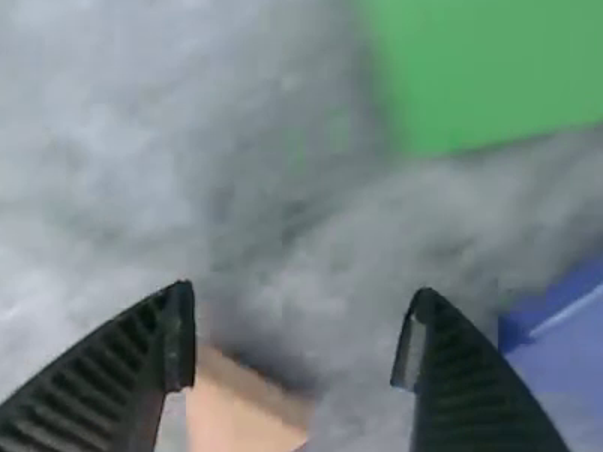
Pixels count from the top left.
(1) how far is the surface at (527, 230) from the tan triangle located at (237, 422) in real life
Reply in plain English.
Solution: A straight line from the tan triangle located at (237, 422) to the surface at (527, 230) would be 2.6 inches long.
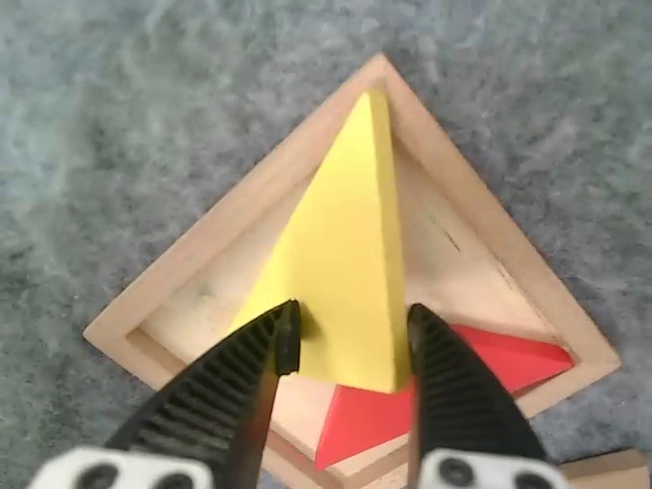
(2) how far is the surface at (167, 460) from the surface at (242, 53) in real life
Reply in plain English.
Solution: A straight line from the surface at (242, 53) to the surface at (167, 460) would be 3.6 inches long.
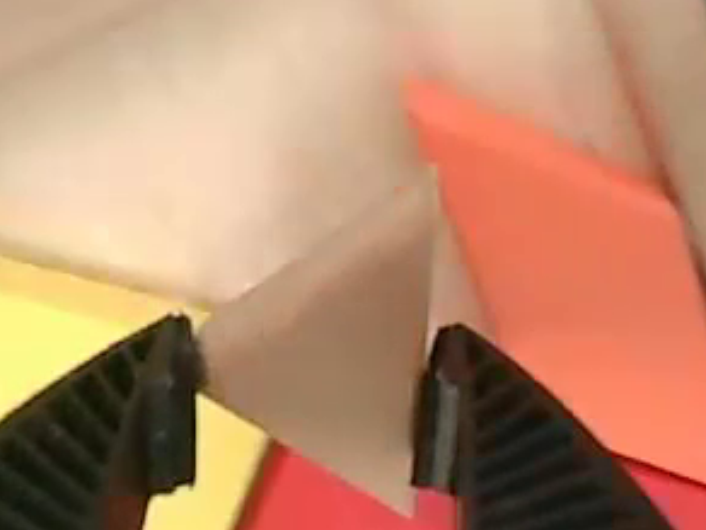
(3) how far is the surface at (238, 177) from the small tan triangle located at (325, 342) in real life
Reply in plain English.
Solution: A straight line from the small tan triangle located at (325, 342) to the surface at (238, 177) would be 1.0 inches long.
